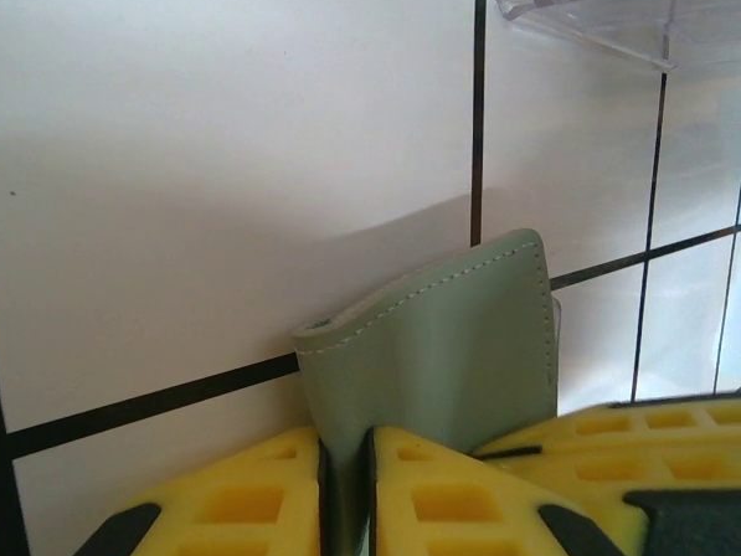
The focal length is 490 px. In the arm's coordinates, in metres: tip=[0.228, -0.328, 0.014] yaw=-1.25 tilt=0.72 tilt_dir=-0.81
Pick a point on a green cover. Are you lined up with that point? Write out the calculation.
Green cover: pixel (444, 356)
Spot straight below the gripper: (348, 450)
Error right in the picture ~ 0.019 m
Error up in the picture ~ 0.016 m
Picture right, in the arm's axes = (cos(yaw), sin(yaw)) = (cos(-1.25), sin(-1.25)) = (0.315, -0.949)
Picture up, in the arm's axes = (-sin(yaw), cos(yaw)) = (0.949, 0.315)
Move = error right * picture right + error up * picture up = 0.019 * (0.315, -0.949) + 0.016 * (0.949, 0.315) = (0.021, -0.013) m
Target = tip + move = (0.228, -0.328) + (0.021, -0.013) = (0.249, -0.341) m
Length of the move = sqrt(0.021**2 + (-0.013)**2) = 0.025 m
Lined up (within 0.02 m)? 0.025 >= 0.02, so no
